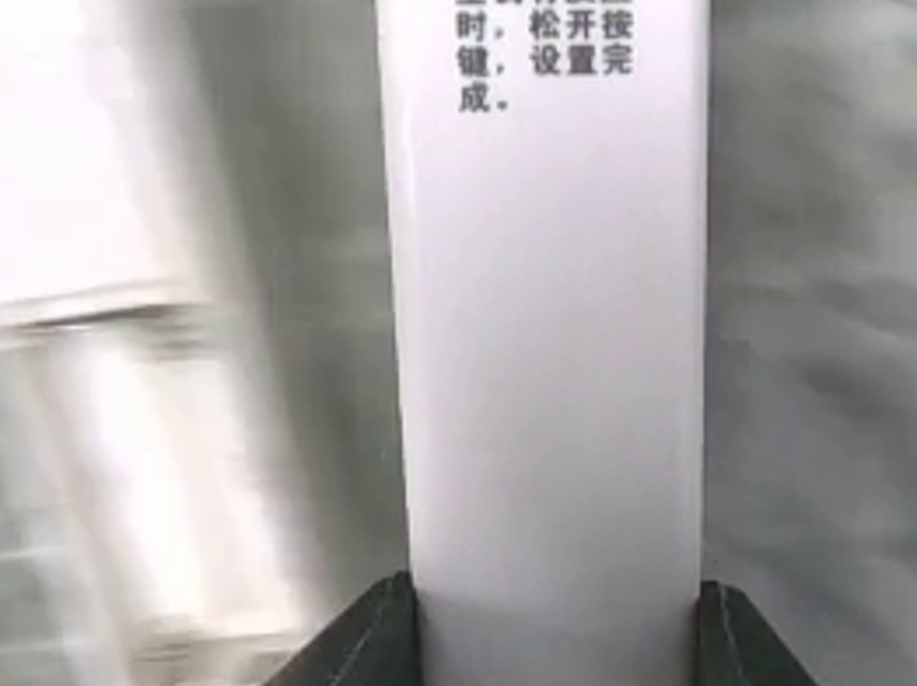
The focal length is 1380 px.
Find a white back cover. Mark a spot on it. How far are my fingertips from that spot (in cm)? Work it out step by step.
Where the fingertips would meet: at (557, 615), depth ~ 14.9 cm
White back cover: at (540, 138), depth ~ 12.3 cm
Forward = object depth - fingertip depth = 12.3 - 14.9 = -2.6 cm
Right of the fingertips ~ -0.1 cm
Down from the fingertips ~ -4.6 cm
Distance = sqrt(forward**2 + right**2 + down**2) = sqrt((-2.6)**2 + (-0.1)**2 + (-4.6)**2) = 5.3 cm
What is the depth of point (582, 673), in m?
0.140
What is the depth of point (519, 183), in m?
0.125
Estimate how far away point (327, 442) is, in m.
0.176
